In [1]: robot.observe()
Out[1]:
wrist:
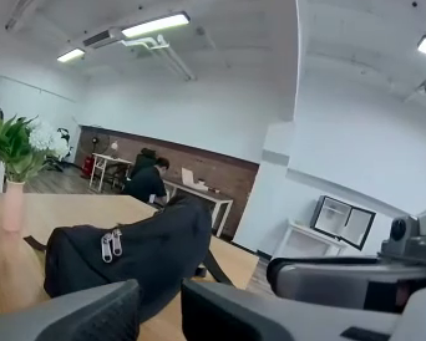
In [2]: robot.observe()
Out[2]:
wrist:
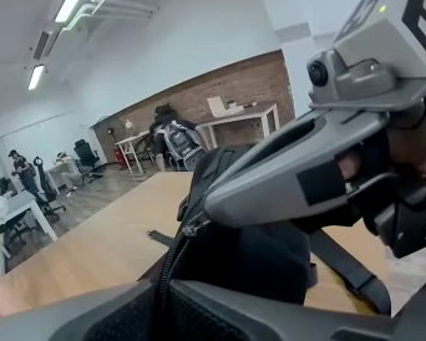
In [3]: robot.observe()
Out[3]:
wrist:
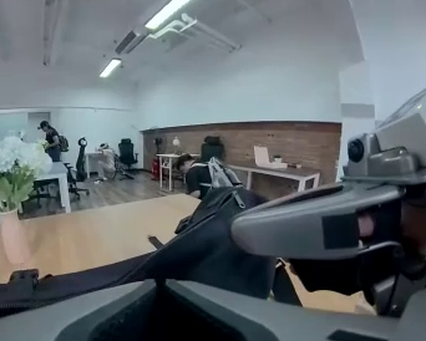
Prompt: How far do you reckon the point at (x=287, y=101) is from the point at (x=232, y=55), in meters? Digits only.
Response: 1.35

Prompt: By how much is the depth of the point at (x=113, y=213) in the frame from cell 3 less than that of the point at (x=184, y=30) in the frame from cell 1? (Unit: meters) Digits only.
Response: 2.16

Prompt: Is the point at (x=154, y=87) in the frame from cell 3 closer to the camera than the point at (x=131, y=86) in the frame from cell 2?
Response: No.

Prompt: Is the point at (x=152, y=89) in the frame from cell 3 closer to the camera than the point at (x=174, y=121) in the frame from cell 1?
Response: No.

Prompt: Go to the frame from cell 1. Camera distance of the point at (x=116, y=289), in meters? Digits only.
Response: 0.08

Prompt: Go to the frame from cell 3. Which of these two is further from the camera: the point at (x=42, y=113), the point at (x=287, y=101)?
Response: point at (x=42, y=113)

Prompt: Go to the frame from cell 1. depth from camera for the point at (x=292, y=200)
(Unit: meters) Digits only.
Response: 2.89

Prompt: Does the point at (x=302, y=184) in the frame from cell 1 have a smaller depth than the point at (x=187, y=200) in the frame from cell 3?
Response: No.

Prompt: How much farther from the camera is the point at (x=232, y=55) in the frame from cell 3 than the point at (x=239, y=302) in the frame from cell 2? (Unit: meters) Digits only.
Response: 3.23

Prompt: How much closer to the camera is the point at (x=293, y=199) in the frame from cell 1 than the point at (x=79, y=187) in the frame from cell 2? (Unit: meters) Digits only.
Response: 0.95

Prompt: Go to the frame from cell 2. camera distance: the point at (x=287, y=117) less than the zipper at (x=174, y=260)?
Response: No.

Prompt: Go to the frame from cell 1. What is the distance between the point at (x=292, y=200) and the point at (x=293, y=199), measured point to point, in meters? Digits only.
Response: 0.03

